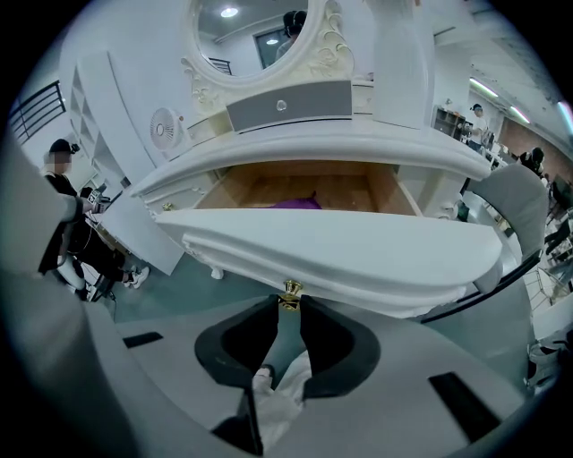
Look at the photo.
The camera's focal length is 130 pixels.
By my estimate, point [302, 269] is 101 millimeters from the camera.
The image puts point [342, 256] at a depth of 85 millimeters.
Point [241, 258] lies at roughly 118 millimeters from the camera.
